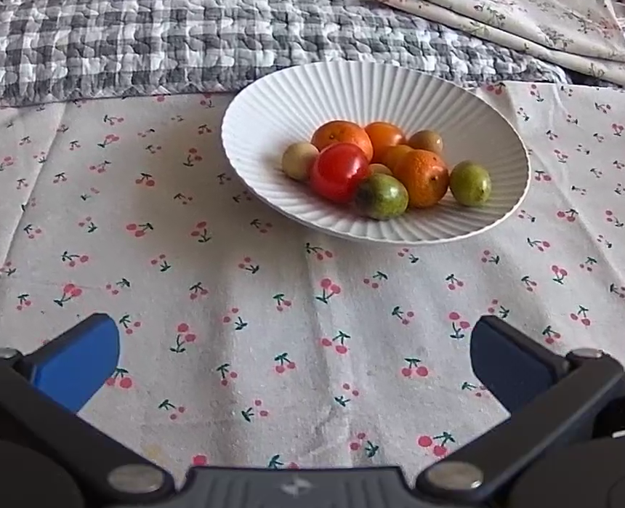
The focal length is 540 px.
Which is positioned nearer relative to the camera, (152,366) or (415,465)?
(415,465)

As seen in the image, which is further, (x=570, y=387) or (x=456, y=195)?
(x=456, y=195)

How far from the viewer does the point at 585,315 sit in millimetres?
308

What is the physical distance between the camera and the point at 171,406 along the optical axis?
25.4 cm

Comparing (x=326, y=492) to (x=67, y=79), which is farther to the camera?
(x=67, y=79)

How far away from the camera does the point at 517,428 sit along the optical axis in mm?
74

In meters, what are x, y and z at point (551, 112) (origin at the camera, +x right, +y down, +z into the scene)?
(0.226, -0.128, 0.462)

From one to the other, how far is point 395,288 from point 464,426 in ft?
0.319

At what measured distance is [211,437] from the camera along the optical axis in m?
0.244

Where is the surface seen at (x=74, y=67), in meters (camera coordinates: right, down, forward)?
(-0.209, -0.160, 0.423)

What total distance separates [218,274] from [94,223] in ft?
0.319

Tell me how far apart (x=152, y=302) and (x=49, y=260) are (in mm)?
77

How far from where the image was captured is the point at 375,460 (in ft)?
0.788

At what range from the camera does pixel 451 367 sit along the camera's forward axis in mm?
282

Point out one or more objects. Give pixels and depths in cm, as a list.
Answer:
- red tomato (339, 172): 32.4 cm
- white ribbed bowl (272, 110): 39.2 cm
- checked blanket (155, 15): 44.8 cm
- cherry-print cloth (83, 255): 31.8 cm

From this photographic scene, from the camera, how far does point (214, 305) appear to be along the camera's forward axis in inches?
11.76

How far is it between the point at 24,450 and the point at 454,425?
0.753 ft

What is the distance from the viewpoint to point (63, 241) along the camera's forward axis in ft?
1.067
